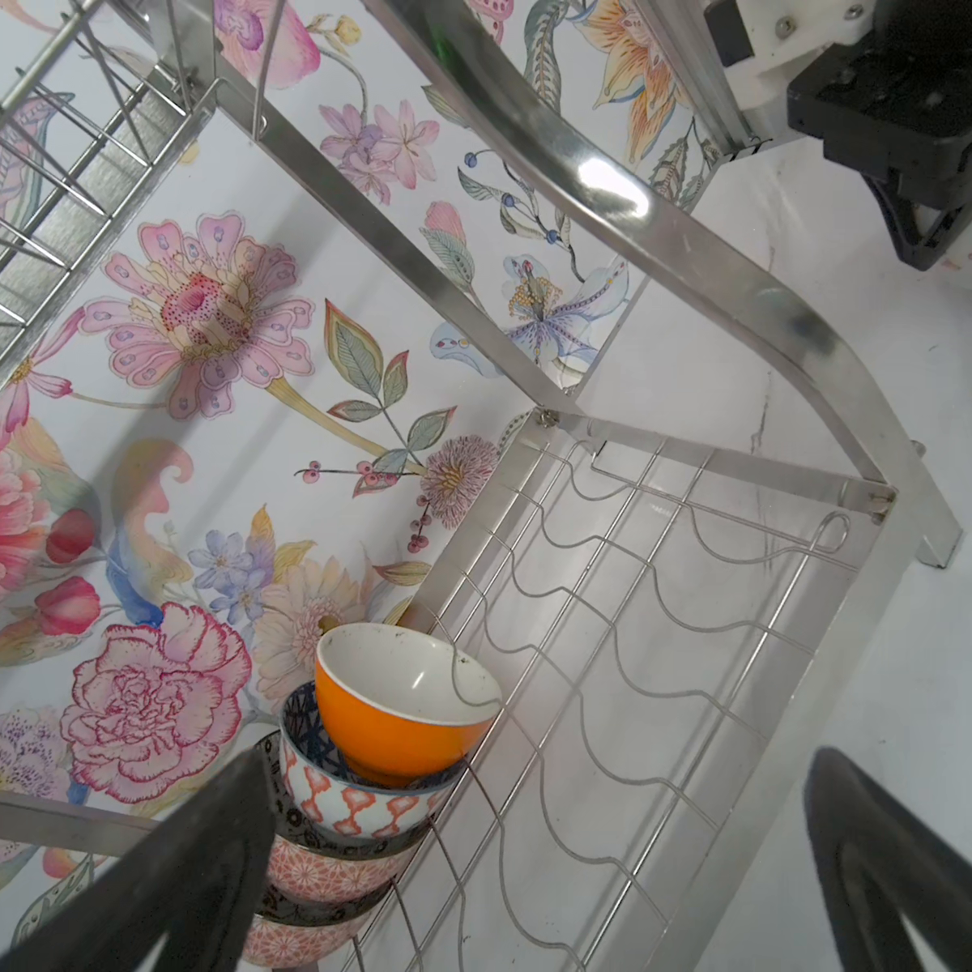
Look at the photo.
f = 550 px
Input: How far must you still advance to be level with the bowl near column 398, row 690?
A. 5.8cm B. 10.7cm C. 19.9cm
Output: C
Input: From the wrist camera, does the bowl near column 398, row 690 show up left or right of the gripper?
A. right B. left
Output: B
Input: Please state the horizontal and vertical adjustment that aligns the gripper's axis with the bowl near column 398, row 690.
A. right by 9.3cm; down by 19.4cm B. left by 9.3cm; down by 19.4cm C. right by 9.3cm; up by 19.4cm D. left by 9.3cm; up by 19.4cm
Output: B
